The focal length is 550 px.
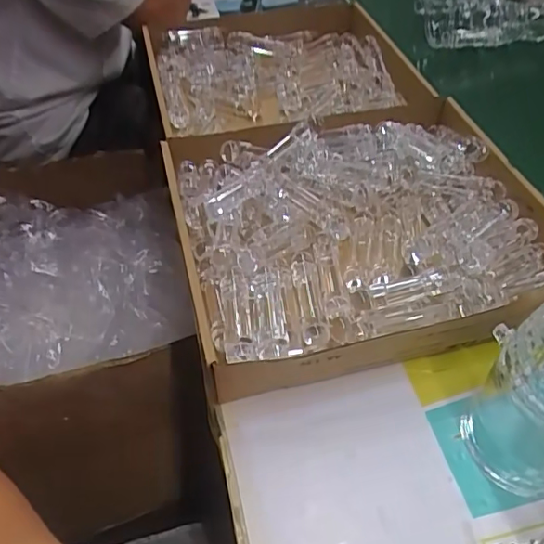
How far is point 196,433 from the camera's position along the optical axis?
23.20 inches

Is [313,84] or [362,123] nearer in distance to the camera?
[362,123]

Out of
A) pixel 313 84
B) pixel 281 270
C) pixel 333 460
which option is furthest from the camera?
pixel 313 84

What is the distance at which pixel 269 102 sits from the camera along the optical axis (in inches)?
26.44

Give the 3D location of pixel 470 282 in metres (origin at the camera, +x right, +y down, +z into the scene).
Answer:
(0.156, 0.008, 0.429)

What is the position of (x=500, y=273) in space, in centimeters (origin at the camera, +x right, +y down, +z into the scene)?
(18.2, 0.1, 43.4)

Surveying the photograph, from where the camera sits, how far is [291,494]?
364 mm

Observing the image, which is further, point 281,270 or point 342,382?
point 281,270

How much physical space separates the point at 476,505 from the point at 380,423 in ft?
0.262

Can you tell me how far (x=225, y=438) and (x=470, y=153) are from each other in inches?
13.79

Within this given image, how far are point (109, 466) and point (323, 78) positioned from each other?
1.670ft

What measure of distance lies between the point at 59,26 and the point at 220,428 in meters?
0.617

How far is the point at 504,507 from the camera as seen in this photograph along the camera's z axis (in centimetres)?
36.1

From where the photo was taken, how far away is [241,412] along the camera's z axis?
1.327 ft

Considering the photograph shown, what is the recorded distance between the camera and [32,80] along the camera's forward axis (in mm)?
813

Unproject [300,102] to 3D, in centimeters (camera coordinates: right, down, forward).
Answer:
(3.4, -20.4, 65.4)

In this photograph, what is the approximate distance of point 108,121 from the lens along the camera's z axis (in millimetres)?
884

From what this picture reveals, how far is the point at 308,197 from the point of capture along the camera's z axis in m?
0.528

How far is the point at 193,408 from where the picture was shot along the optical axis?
0.580m

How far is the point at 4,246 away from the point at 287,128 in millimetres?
443

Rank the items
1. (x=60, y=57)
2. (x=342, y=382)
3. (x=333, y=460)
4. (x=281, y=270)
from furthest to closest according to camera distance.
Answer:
(x=60, y=57)
(x=281, y=270)
(x=342, y=382)
(x=333, y=460)

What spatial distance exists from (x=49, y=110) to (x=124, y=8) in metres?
0.224
